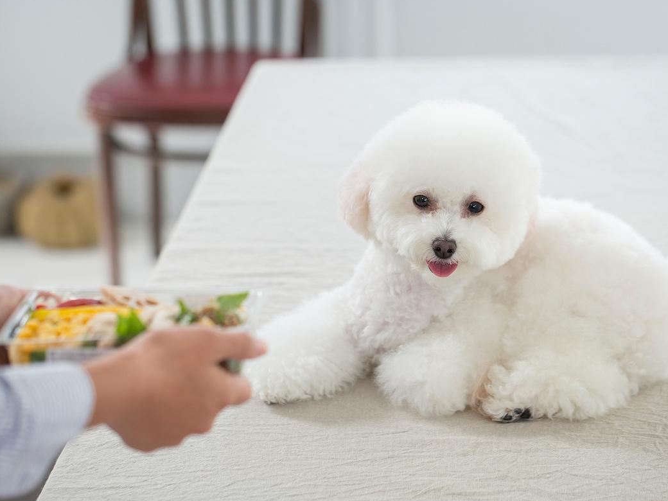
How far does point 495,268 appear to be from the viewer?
1049mm

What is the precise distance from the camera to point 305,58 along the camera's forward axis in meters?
2.82

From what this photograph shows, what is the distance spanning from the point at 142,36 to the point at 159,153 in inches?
19.9

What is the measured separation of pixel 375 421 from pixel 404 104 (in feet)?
3.90

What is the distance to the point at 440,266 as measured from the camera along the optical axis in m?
0.95

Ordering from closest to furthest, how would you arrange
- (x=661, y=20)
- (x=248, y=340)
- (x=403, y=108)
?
(x=248, y=340) → (x=403, y=108) → (x=661, y=20)

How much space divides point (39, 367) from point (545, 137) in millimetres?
1388

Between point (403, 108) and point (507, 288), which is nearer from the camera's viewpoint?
point (507, 288)

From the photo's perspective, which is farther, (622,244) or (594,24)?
(594,24)

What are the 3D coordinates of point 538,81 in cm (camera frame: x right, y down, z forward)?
(55, -45, 219)

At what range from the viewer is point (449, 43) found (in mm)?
3287

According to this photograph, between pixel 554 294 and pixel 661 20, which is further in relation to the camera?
pixel 661 20

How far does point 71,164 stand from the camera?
348 cm

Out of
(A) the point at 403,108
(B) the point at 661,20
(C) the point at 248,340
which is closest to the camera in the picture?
(C) the point at 248,340

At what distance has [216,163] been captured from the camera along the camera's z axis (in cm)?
173

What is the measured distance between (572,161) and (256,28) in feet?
5.10

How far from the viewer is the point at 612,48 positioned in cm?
323

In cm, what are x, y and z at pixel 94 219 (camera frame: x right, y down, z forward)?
(-94, -12, 322)

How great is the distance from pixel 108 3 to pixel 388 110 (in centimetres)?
171

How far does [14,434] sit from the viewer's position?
660mm

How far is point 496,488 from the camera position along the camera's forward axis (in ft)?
2.81

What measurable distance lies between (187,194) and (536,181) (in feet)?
8.66

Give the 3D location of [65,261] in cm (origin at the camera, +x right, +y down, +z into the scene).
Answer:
(-104, 4, 318)
